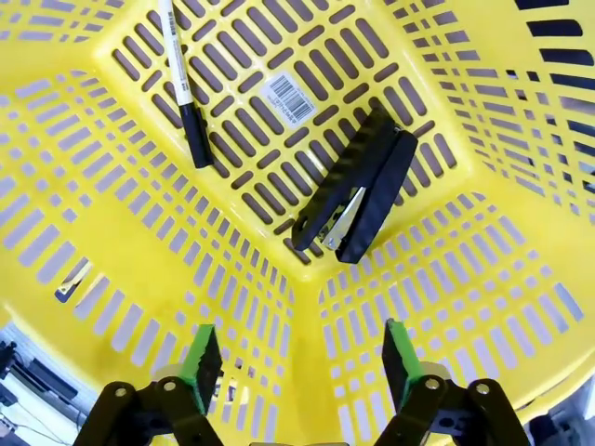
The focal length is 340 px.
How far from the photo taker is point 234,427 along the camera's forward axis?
0.17 m

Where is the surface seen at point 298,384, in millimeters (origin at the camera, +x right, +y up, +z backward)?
(1, -109, -225)

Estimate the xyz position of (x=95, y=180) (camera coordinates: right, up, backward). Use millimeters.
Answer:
(-118, 30, -172)

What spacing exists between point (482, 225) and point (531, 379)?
0.390ft

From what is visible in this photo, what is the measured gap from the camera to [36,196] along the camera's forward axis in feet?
0.44

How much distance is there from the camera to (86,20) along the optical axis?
16.6cm

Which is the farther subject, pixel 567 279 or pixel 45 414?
pixel 45 414

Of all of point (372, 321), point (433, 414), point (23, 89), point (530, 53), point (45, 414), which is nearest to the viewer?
point (433, 414)

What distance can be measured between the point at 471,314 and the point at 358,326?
0.09 metres

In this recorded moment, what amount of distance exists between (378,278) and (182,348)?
156mm

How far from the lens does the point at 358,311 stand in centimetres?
24.9

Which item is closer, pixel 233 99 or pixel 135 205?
pixel 135 205

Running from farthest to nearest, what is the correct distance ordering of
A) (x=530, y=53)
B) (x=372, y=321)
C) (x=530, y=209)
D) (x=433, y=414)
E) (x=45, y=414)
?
(x=45, y=414), (x=372, y=321), (x=530, y=209), (x=530, y=53), (x=433, y=414)

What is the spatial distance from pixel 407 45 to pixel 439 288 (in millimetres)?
174

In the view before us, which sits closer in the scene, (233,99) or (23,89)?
(23,89)

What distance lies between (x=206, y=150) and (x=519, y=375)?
254 millimetres

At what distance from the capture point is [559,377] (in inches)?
4.99

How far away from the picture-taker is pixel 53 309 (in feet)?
0.39

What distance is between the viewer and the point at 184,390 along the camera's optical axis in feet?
0.30

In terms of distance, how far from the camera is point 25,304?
0.353 feet

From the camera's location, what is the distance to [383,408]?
18.4 cm

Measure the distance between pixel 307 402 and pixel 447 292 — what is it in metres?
0.12

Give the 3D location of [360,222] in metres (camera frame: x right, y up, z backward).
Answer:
(0.047, 0.006, -0.250)
